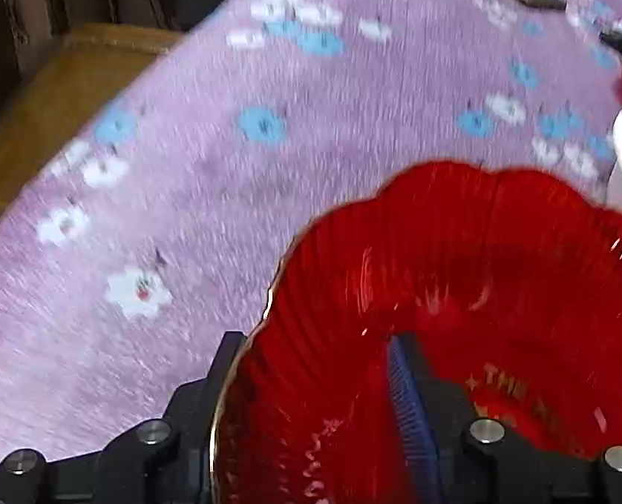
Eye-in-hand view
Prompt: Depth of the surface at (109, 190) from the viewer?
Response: About 16.1 cm.

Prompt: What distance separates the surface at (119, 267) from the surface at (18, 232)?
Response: About 4.6 cm.

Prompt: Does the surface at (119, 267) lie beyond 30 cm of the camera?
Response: No.

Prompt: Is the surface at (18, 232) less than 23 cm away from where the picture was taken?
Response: Yes.

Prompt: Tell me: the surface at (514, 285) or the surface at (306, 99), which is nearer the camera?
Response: The surface at (514, 285).

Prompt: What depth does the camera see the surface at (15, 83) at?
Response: About 52.6 cm.

